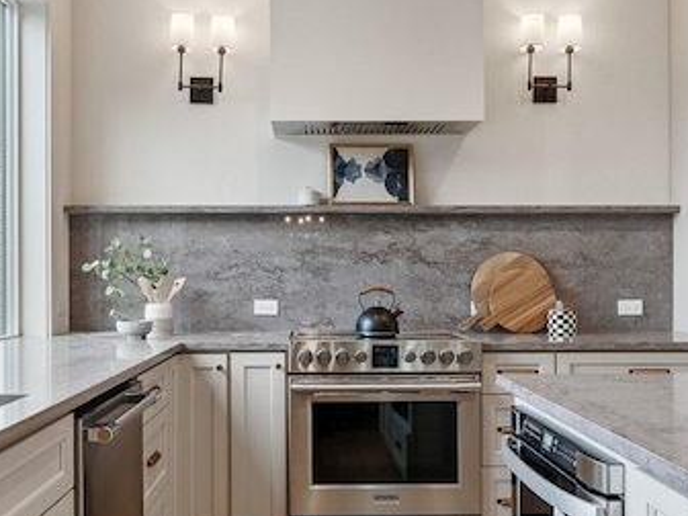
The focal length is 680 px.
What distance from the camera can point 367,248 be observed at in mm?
3498

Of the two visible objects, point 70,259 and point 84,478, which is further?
point 70,259

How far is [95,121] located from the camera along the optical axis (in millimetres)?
3431

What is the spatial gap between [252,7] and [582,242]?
2080mm

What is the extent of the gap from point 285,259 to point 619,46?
6.69 feet

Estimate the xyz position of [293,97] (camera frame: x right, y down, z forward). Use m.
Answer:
(-0.23, -0.71, 3.05)

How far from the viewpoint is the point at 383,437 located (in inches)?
109

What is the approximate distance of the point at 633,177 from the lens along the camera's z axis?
3.59 m

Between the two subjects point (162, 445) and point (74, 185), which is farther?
point (74, 185)

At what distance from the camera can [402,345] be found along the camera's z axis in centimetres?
280

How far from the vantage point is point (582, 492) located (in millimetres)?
1266

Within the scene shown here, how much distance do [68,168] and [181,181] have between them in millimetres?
558

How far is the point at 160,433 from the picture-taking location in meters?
2.51

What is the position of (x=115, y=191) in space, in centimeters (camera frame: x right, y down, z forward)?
(-116, -33, 342)

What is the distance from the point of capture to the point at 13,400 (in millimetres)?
1462

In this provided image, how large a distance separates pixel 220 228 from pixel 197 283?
305 millimetres

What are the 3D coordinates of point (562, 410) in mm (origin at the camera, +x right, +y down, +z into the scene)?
(435, 307, 1363)

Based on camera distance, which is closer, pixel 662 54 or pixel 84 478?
pixel 84 478

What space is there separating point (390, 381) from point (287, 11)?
1680 millimetres

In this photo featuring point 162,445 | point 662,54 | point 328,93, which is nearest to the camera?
point 162,445

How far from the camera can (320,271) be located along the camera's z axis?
137 inches

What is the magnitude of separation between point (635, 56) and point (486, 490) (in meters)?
2.34

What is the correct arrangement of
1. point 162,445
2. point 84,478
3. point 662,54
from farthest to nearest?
point 662,54
point 162,445
point 84,478
